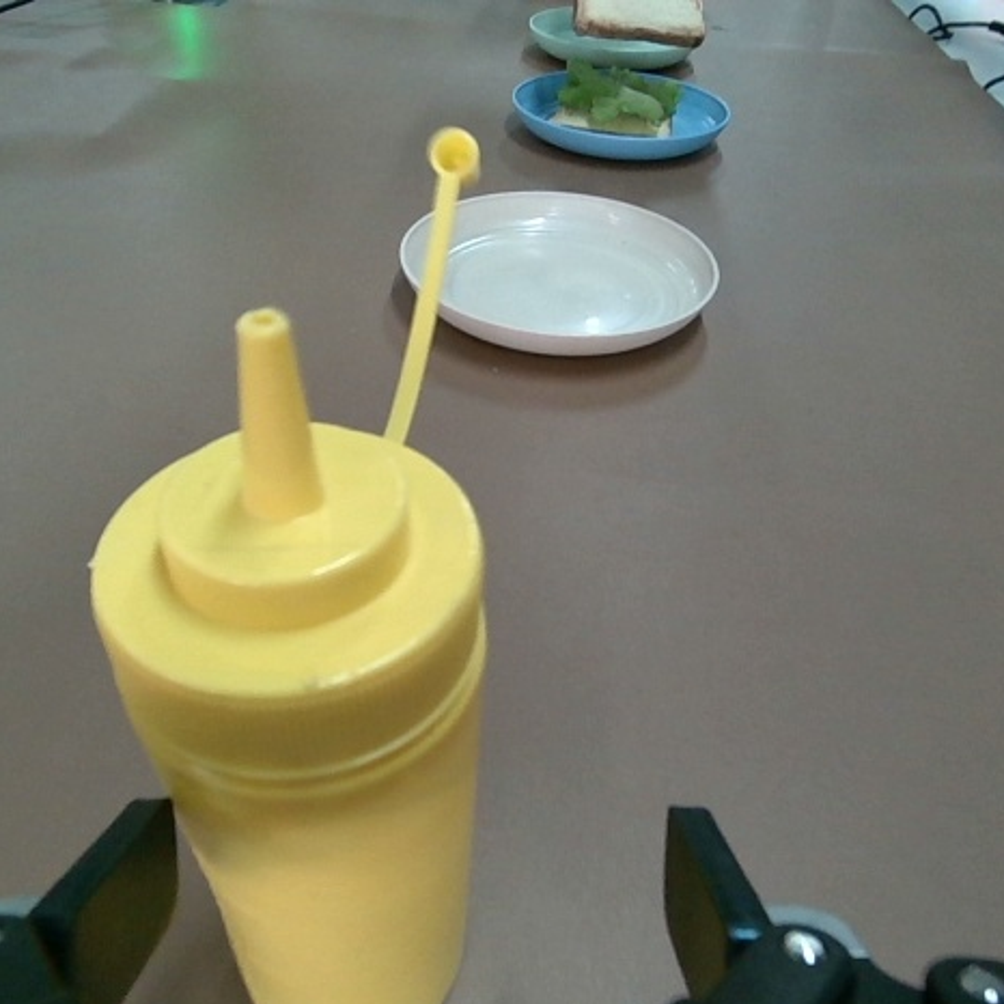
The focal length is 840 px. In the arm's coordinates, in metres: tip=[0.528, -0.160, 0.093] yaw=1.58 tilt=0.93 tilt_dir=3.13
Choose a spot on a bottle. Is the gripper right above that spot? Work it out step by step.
Bottle: at (309, 714)
Spot straight below the gripper: (428, 824)
Offset right in the picture ~ -0.015 m
Offset up in the picture ~ -0.013 m (as if seen from straight overhead; perspective puts the point's pixel above the landing spot)
Picture right, in the arm's axes = (cos(yaw), sin(yaw)) = (cos(1.58), sin(1.58)) = (-0.009, 1.000)
Picture up, in the arm's axes = (-sin(yaw), cos(yaw)) = (-1.000, -0.009)
Move = offset right * picture right + offset up * picture up = -0.015 * (-0.009, 1.000) + (-0.013) * (-1.000, -0.009) = (0.013, -0.015) m
New position = tip + move = (0.528, -0.160) + (0.013, -0.015) = (0.541, -0.175) m
Distance to move = sqrt(0.013**2 + (-0.015)**2) = 0.01985 m
Lined up (within 0.02 m)? 0.01985 < 0.02, so yes
